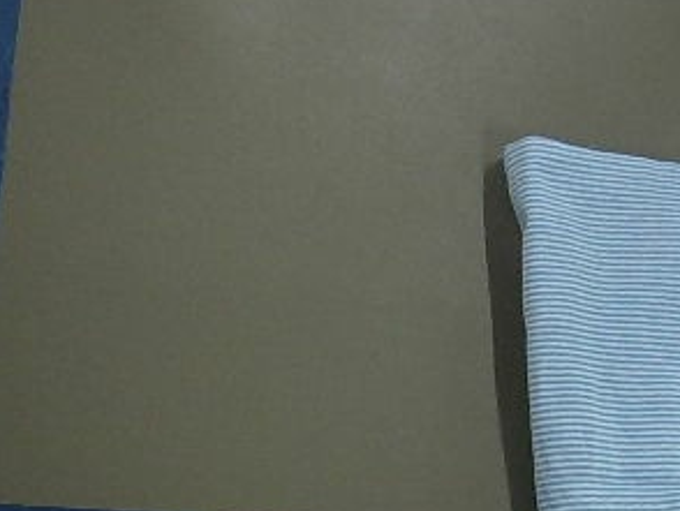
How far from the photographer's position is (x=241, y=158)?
1.258ft

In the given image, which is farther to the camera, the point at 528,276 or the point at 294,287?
the point at 528,276

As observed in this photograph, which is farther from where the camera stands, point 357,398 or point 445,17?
point 445,17

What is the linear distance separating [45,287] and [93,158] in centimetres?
4.9

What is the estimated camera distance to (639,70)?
0.470 metres

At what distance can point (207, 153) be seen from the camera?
1.244ft

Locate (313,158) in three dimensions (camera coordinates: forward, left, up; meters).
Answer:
(0.394, 0.009, 0.035)

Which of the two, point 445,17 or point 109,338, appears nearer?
point 109,338

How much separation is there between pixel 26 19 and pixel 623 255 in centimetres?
23.8

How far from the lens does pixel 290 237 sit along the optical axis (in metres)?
0.380

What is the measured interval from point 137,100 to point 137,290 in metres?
0.068

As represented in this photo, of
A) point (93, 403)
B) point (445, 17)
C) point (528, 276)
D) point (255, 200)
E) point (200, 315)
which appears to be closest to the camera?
point (93, 403)

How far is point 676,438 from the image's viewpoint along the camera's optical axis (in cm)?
40.9

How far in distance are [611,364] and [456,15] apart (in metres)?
0.152

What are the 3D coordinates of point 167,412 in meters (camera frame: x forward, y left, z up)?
(0.342, 0.055, -0.050)

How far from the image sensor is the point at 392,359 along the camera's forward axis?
378mm

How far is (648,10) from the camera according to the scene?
48.4cm

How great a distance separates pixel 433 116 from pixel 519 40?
2.30 inches

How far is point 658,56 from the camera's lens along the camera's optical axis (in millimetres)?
476

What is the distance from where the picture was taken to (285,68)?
40.3cm

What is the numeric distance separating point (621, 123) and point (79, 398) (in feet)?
0.830

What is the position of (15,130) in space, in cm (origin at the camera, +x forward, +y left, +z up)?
(35.7, 10.5, 4.0)

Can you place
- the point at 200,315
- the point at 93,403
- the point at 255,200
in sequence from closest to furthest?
the point at 93,403, the point at 200,315, the point at 255,200
